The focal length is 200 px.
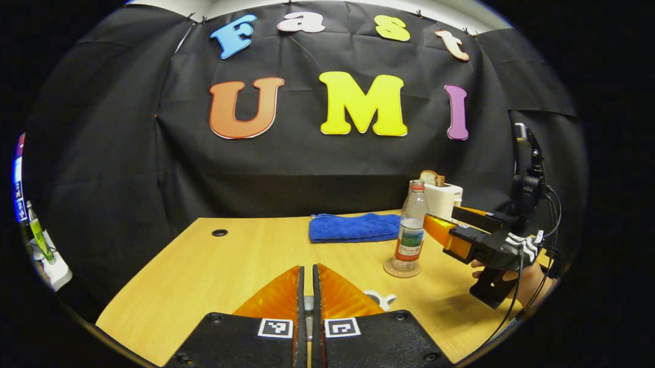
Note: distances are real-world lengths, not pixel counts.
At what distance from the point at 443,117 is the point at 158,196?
122.2 cm

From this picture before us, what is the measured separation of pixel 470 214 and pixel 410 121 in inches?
22.15

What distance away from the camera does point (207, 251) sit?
1.275ft

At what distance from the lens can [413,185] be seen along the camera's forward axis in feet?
1.100

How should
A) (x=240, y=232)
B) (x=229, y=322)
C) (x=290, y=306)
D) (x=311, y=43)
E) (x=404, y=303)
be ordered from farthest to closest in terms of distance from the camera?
(x=311, y=43)
(x=240, y=232)
(x=404, y=303)
(x=290, y=306)
(x=229, y=322)

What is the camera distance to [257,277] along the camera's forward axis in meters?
0.325

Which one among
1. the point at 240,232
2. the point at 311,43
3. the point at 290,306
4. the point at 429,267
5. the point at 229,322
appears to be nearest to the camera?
the point at 229,322

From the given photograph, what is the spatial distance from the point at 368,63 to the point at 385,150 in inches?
16.50

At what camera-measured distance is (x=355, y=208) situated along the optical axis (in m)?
0.729

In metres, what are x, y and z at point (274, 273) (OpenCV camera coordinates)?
(-0.106, 0.210, 0.350)

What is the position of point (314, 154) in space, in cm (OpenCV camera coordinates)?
(-4.5, -11.8, 66.7)

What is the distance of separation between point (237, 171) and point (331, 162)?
0.339 meters

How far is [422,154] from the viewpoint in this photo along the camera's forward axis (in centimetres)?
70.3

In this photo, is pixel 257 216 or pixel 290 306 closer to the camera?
pixel 290 306

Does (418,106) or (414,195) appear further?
(418,106)

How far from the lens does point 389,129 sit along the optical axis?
677mm

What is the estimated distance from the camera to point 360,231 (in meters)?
0.524

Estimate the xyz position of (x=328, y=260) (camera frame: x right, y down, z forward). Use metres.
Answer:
(0.004, 0.201, 0.419)

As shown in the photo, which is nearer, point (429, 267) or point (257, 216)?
point (429, 267)

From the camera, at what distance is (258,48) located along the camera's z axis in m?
0.603

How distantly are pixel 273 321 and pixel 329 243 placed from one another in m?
0.458

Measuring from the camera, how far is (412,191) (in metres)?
0.335

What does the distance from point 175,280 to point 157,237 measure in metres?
0.458
